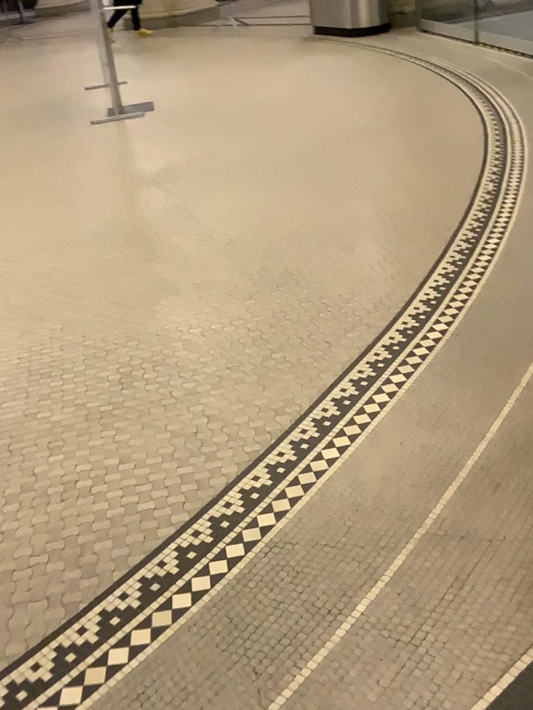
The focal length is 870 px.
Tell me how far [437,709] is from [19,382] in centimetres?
184

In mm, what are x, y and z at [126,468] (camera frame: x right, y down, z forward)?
(-394, 316, 2455)

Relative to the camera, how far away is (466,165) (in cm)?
461

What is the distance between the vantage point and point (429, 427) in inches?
97.5

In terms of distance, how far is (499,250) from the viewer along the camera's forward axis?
3560 millimetres

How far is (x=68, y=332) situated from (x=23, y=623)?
152cm

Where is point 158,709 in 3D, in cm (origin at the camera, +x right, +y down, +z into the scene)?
(-21, 67, 171)

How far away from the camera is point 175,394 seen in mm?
2791

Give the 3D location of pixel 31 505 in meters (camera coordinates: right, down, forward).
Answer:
(-0.63, 0.40, 2.34)

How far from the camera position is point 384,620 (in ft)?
6.09

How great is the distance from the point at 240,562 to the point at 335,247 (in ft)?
6.56

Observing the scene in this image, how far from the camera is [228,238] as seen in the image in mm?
4038

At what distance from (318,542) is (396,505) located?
0.23 metres

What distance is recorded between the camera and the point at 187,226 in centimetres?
426

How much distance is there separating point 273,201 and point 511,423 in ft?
7.56

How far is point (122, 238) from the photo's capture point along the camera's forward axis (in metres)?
4.21

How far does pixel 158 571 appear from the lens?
6.77 feet

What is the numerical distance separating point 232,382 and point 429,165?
238 centimetres
